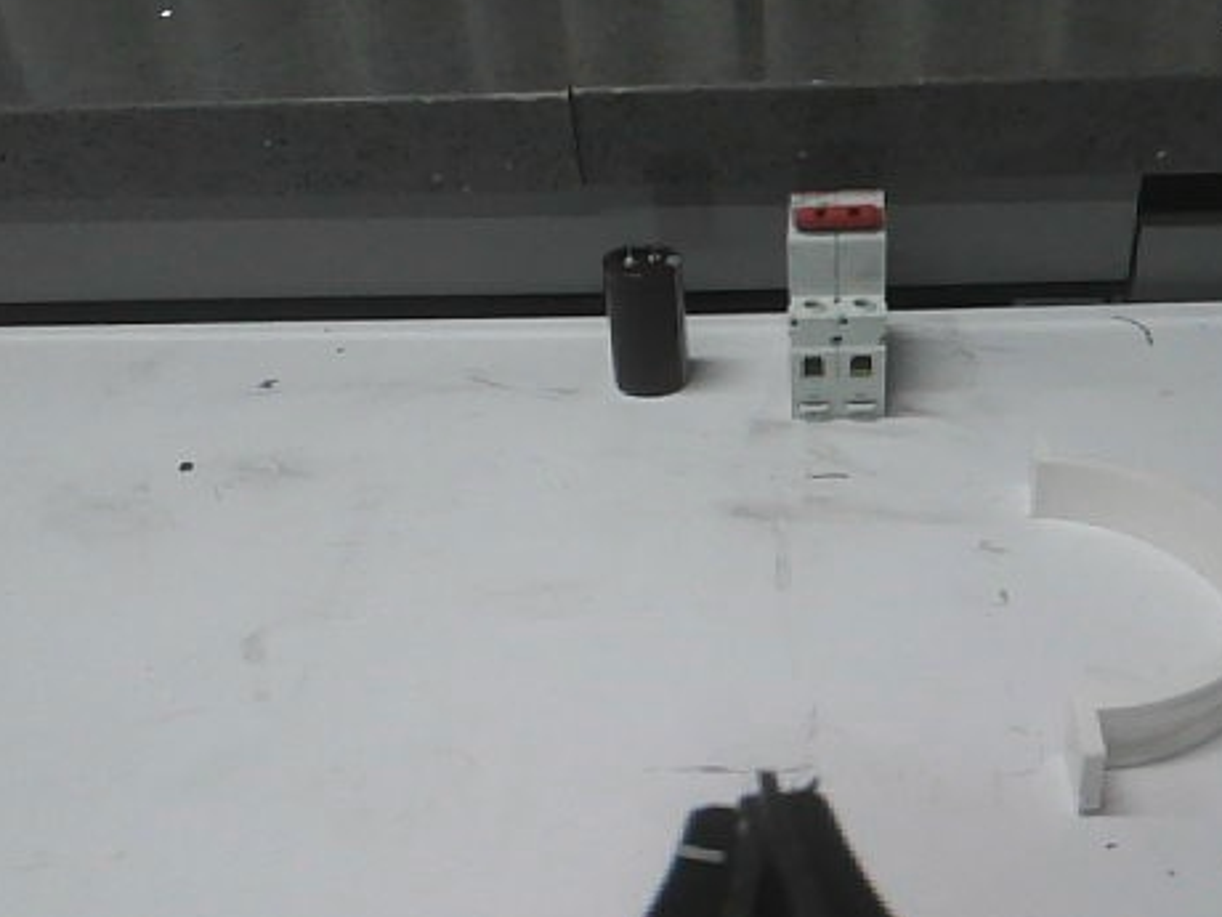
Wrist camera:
Poking the dark cylinder near (638, 275) so it drifts away from the breaker near (835, 240): right or left side, as the camera sees it?
Answer:
Right
A curtain drawn across the picture starting from the right side would cover which first, the dark cylinder near (638, 275) or the breaker near (835, 240)?
Answer:
The breaker
